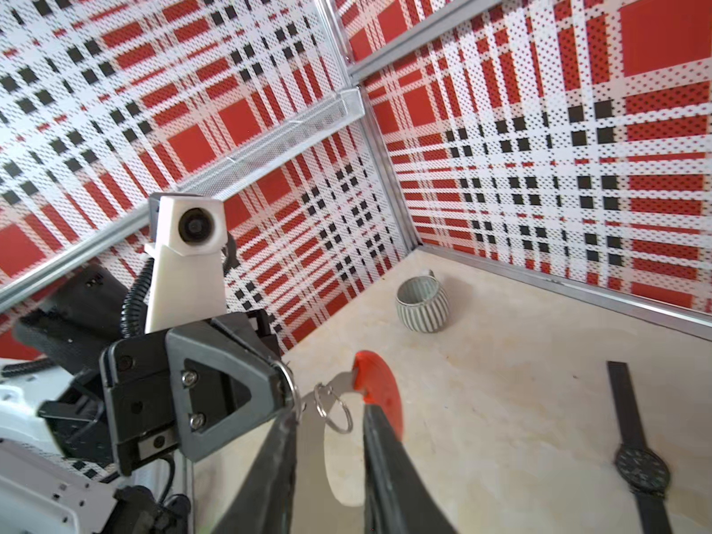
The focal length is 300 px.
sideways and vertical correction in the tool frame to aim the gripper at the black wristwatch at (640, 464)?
Right: 32.7 cm, down: 22.8 cm
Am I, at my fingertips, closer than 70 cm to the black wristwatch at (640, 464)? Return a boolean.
True
